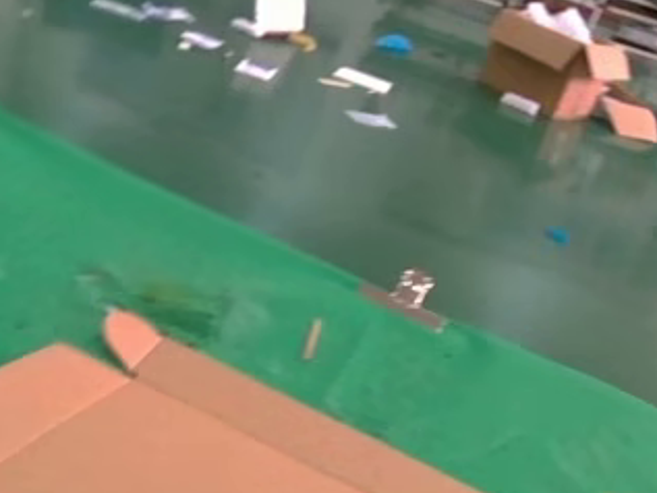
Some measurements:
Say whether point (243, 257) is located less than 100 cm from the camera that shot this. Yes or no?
Yes
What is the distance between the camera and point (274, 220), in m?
2.527 m
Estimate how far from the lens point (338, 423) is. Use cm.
52.9 cm
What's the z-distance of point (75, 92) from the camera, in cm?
284.0 cm
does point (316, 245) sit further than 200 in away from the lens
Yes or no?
No
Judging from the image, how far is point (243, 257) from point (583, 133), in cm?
392.4 cm
